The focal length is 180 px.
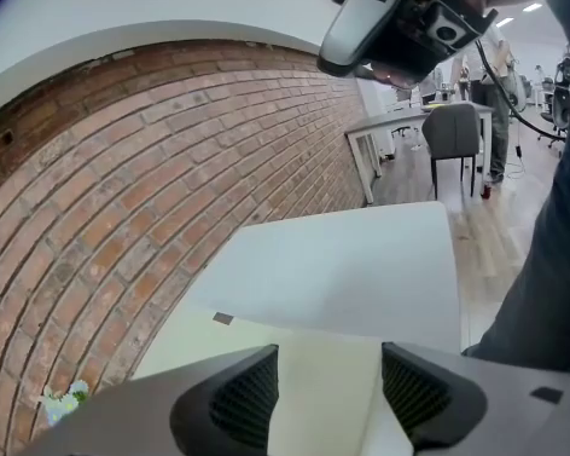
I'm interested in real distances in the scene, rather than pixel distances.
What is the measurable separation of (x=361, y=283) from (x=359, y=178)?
5.567ft

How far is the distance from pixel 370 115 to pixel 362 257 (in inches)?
109.71

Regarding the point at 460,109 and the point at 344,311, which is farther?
the point at 460,109

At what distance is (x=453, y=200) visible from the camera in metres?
1.161

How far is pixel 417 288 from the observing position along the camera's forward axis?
17.5 centimetres

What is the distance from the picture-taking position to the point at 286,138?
0.918 m

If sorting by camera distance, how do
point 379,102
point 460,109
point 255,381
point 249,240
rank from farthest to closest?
point 379,102 → point 460,109 → point 249,240 → point 255,381

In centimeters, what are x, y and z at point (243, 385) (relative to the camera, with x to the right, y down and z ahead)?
(-2.0, 6.1, 5.7)

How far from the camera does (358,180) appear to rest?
1678 millimetres

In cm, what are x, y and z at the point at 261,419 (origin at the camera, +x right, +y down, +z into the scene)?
(-1.7, 9.1, 6.2)

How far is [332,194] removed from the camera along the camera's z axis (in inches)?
48.85

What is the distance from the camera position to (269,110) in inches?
32.97

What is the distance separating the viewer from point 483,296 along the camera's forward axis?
1.716ft

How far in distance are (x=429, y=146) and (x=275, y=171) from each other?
1.129m

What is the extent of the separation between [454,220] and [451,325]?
4.585ft

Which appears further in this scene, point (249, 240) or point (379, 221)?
point (249, 240)

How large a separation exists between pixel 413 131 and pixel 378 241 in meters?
4.326

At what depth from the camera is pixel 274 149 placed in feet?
2.774

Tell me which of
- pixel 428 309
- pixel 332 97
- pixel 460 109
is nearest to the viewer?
pixel 428 309

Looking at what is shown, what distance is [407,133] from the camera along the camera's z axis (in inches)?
125.55

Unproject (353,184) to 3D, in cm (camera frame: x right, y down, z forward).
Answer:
(59.8, -40.7, 156.3)

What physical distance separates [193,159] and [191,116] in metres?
0.150
